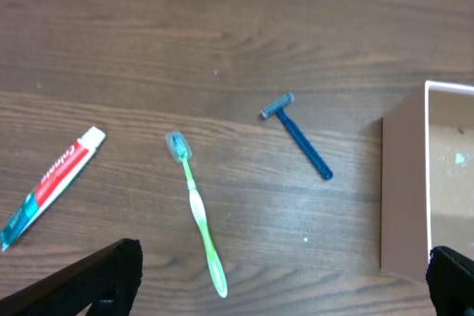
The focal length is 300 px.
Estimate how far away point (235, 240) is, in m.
0.33
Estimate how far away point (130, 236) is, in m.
0.32
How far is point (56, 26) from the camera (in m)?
0.38
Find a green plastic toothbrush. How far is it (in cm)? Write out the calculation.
Position in the image: (180, 149)
Edge pixels: (174, 131), (227, 292)
Size in pixels = sqrt((227 - 174)^2 + (292 - 131)^2) = 169 px
Real size ≈ 18.2 cm
Depth = focal length * real size / size in pixels = 300 * 18.2 / 169 = 32.3 cm
